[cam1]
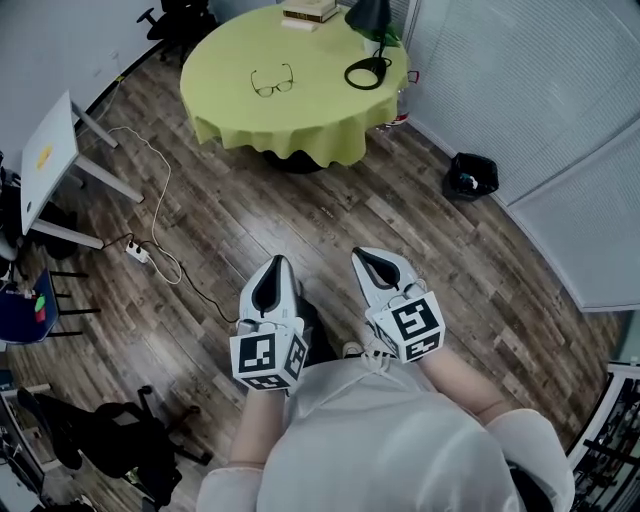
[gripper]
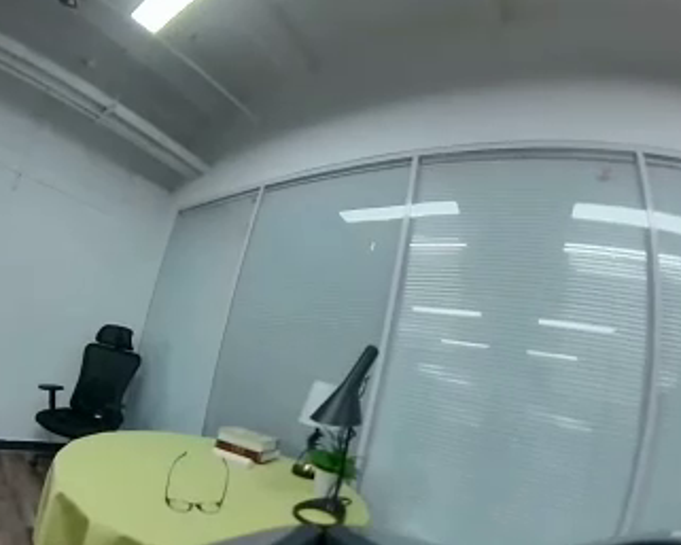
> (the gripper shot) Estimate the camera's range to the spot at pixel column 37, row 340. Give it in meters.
1.88 metres
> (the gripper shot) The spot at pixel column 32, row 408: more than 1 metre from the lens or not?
yes
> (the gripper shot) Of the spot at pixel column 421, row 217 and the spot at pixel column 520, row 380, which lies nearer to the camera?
the spot at pixel column 520, row 380
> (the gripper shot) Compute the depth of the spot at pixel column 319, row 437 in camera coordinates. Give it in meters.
1.14 metres
